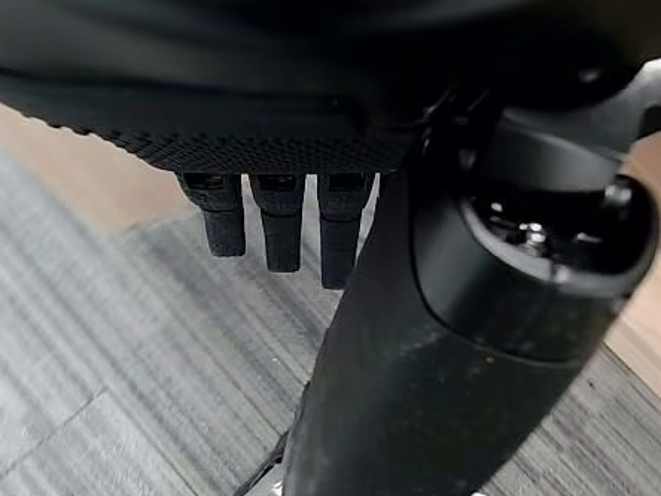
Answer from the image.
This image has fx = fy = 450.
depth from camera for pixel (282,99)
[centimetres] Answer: 5.4 cm.
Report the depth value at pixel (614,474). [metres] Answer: 0.555 m.
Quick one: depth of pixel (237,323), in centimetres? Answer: 56.7 cm.
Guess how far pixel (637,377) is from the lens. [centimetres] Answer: 58.7 cm.
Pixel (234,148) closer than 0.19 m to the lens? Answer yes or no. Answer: Yes.
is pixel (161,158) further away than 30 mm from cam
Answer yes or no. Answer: Yes.
